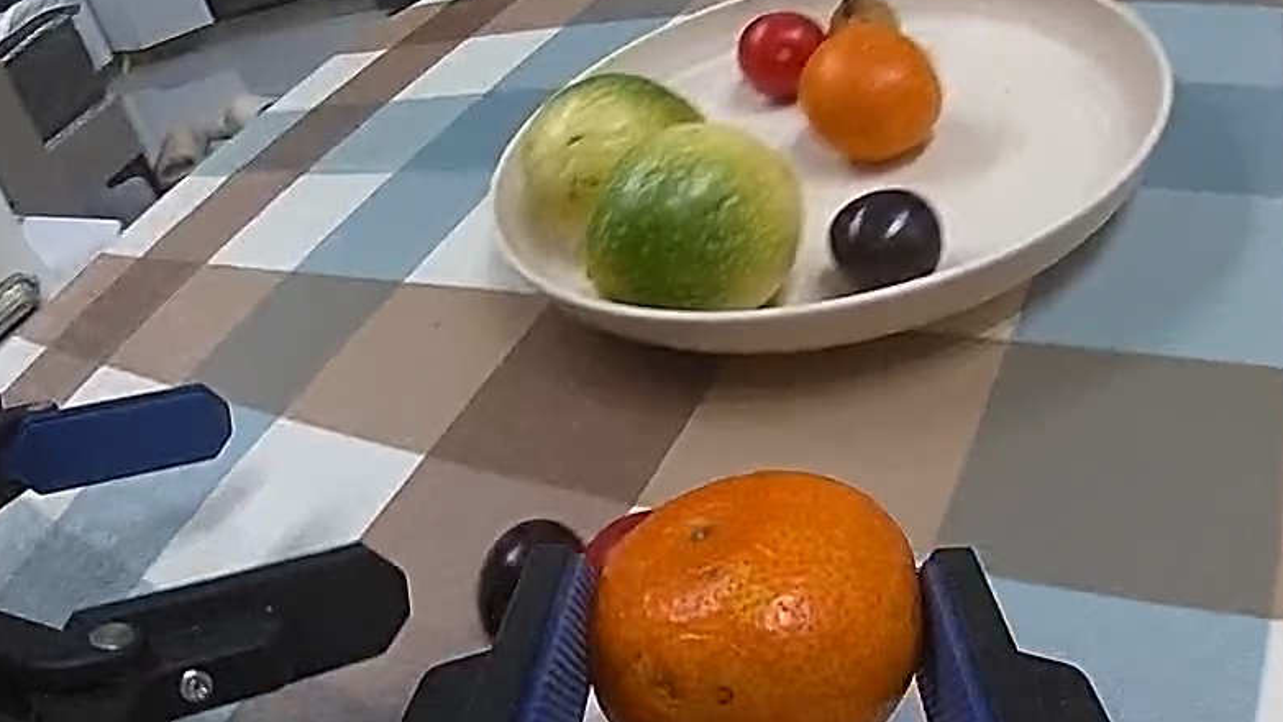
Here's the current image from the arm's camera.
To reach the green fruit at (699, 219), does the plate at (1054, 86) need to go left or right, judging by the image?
Left.
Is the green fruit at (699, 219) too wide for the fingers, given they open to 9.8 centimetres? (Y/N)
N.
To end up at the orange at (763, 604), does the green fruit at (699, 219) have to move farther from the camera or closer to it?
Closer.
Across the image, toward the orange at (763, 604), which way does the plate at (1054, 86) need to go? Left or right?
Left.
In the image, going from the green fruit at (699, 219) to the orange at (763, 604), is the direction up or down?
Down.
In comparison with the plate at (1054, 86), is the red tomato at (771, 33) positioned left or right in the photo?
Left.
